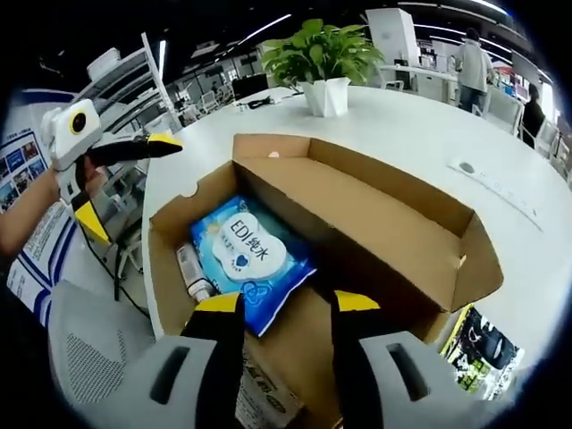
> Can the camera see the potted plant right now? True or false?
true
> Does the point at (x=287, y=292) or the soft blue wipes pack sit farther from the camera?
the soft blue wipes pack
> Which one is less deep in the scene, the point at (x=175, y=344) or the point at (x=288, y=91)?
the point at (x=175, y=344)
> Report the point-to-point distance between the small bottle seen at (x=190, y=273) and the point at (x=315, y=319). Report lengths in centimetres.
about 15.8 cm
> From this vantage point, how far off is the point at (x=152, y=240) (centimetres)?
about 18.8 cm
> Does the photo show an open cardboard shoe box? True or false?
true
